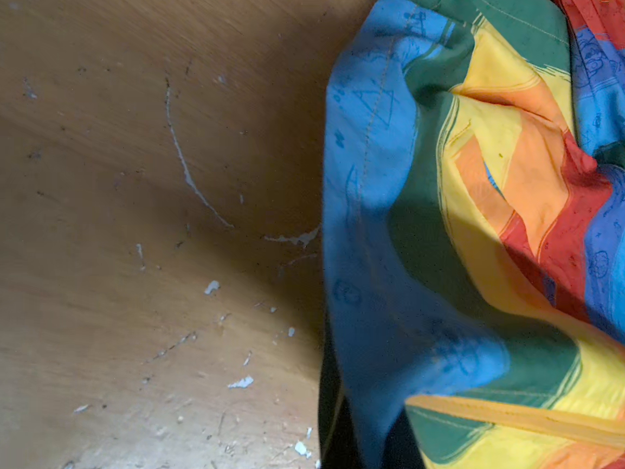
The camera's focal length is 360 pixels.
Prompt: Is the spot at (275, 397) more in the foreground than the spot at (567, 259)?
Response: yes

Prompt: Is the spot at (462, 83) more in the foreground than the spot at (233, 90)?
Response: no

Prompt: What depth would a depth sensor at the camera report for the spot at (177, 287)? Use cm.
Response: roughly 17.5 centimeters

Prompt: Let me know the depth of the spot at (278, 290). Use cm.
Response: roughly 19.4 centimeters

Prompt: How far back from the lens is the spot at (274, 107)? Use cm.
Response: roughly 19.3 centimeters

